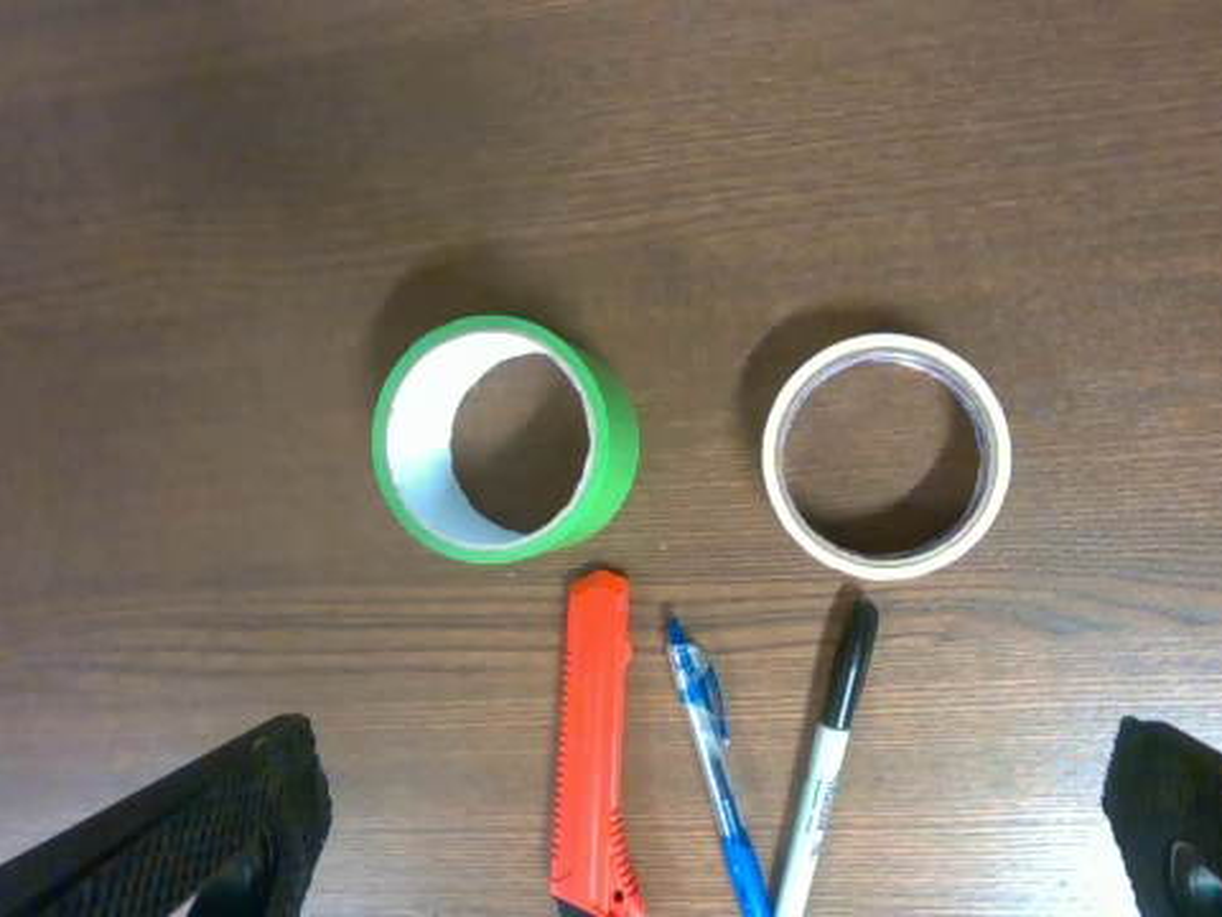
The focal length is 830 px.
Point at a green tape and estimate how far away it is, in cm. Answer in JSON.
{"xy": [456, 355], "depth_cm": 31.5}
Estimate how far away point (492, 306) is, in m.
0.351
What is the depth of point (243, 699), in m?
0.360
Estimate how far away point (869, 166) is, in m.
0.333
